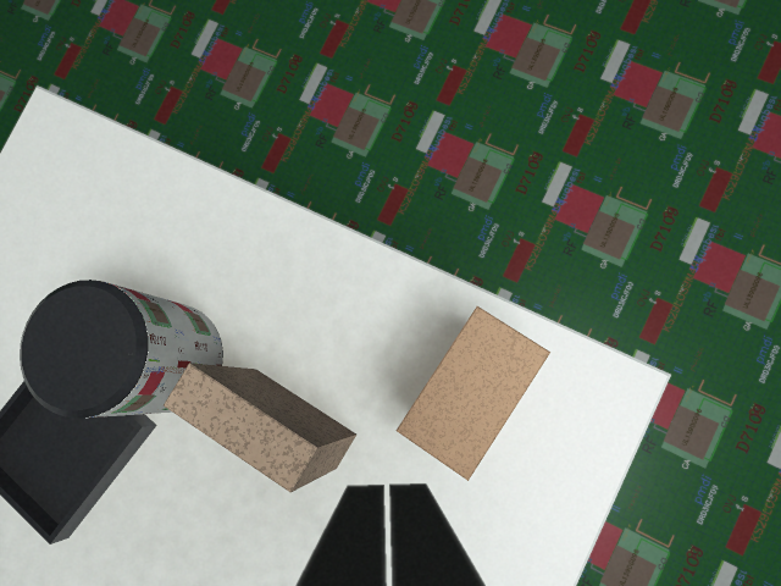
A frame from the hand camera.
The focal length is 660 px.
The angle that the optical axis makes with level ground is 78°.
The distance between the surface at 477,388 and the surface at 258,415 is 11.2 cm.
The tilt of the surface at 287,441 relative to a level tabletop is 0°.
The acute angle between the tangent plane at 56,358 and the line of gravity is 90°.
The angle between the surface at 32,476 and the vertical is 90°.
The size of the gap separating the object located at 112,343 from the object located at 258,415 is 1.8 cm.
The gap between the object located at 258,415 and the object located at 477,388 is 4.0 cm.
